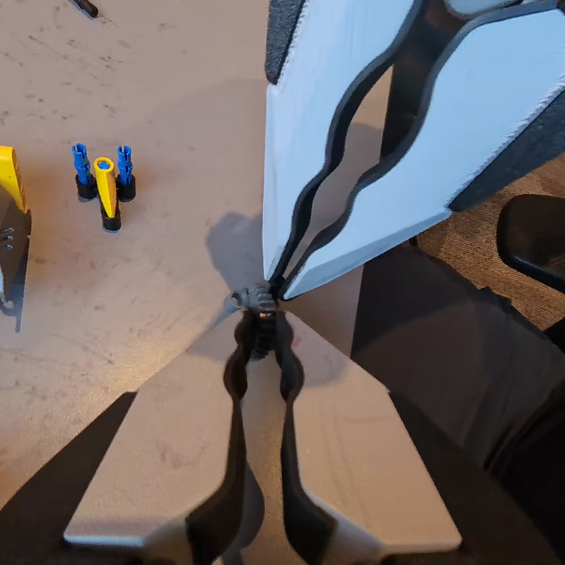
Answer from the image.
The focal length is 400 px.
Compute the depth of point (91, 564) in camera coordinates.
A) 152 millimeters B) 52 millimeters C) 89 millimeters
B

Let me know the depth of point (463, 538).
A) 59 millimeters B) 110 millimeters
A

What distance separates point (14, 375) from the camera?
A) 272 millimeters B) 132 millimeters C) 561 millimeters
B

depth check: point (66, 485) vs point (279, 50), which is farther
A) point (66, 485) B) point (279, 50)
B

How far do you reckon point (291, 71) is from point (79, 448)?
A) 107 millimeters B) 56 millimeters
A

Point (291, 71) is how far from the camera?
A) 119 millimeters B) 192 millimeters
A

